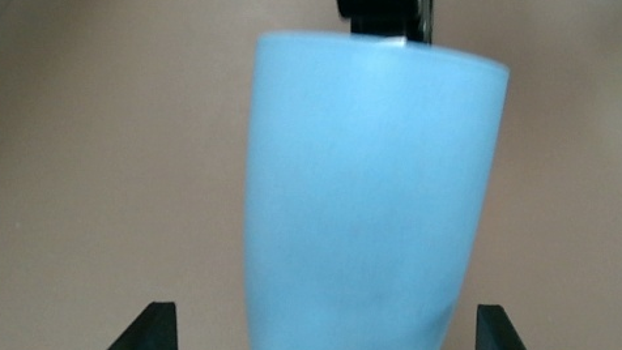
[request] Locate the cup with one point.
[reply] (371, 246)
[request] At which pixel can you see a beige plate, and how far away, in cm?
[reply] Not in the image
